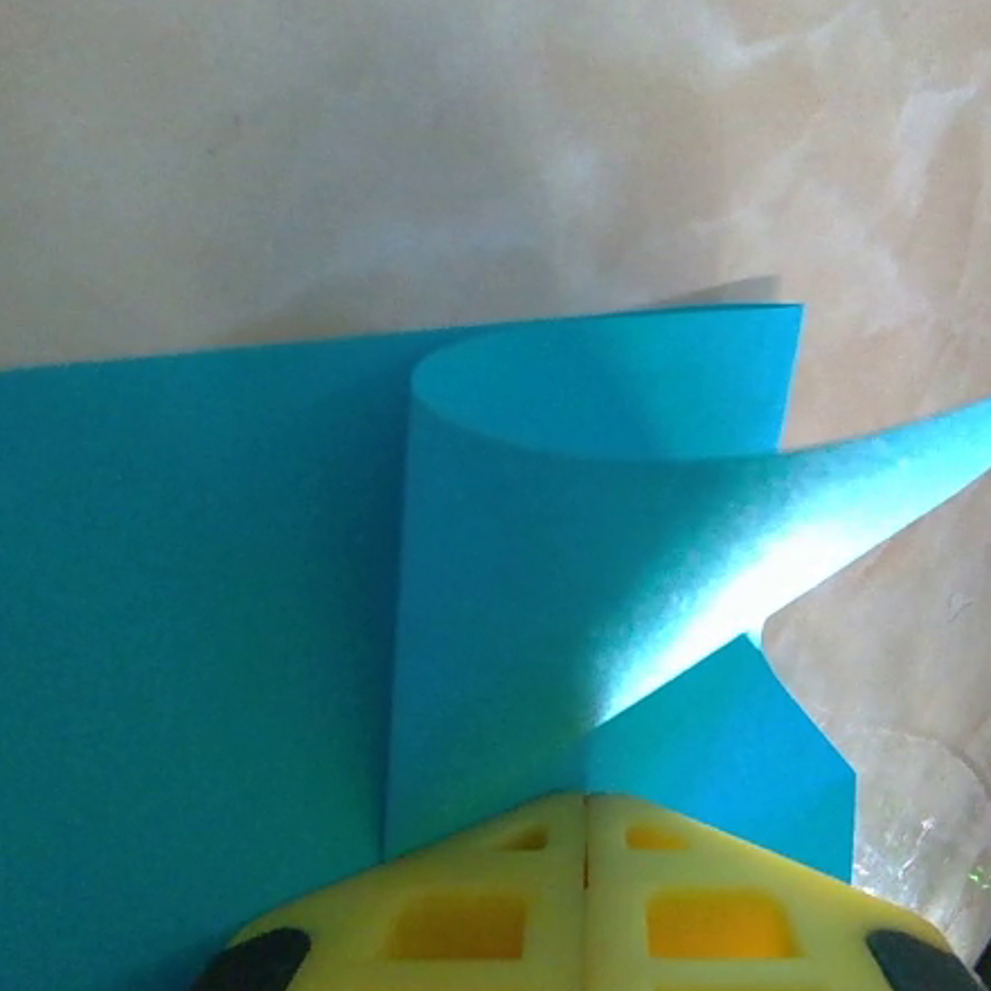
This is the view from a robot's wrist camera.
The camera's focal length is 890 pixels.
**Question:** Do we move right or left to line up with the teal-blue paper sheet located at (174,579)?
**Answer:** left

